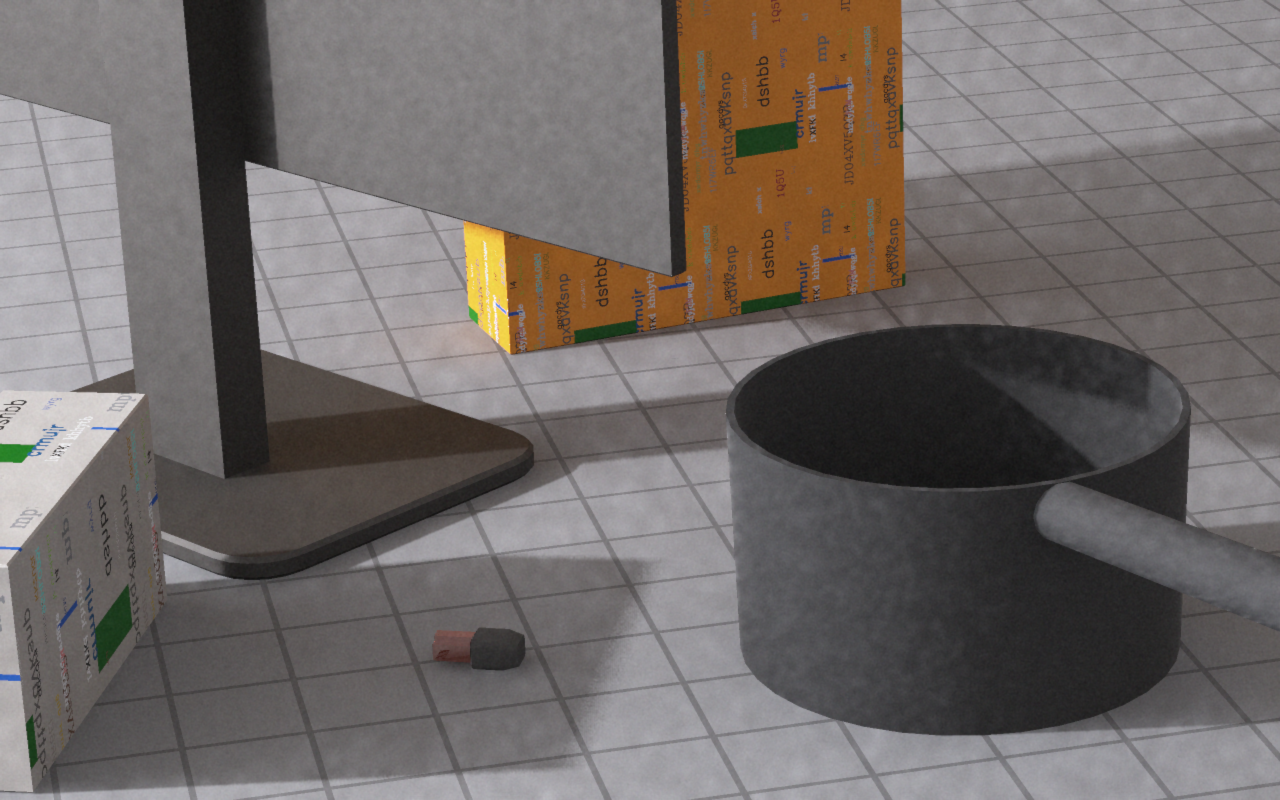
Question: I'm trying to figure out if the surface at [685, 319] or the pot at [970, 563] is closer to the camera. Which?
Answer: The pot at [970, 563]

Question: What's the distance to the plug at [481, 648] from the camera position?
Answer: 1.35 meters

Question: How far is the surface at [719, 487] from where the picture was taken?
Answer: 1.51 meters

Question: What's the z-distance of the box at [70, 563] from the camera?
Answer: 1.31 meters

Question: Could you work out the distance between the box at [70, 563] and the pot at [970, 563]?
Answer: 0.32 meters

Question: How far is the surface at [818, 713] from me, looking through this camera?
Answer: 1.31 meters

Question: Which object has the greater depth, the surface at [491, 363] or the surface at [452, 159]?
Answer: The surface at [491, 363]

Question: What's the camera depth reading for the surface at [1133, 237]?
Answer: 1.79 meters

